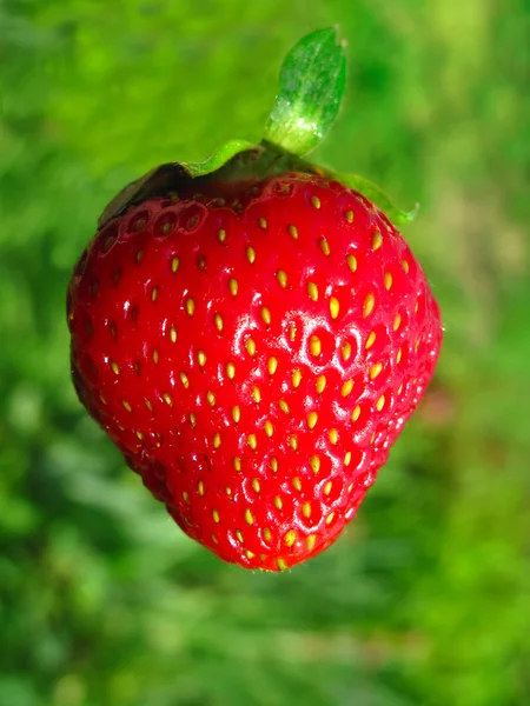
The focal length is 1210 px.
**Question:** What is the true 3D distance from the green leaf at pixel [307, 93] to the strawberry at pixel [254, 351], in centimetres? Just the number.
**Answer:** 2.4

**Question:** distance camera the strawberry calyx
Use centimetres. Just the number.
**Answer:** 11.0

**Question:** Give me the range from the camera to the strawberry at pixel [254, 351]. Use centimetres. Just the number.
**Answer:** 10.5

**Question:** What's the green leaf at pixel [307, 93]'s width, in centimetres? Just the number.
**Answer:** 0.6

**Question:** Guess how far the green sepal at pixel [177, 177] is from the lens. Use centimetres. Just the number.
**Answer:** 11.0

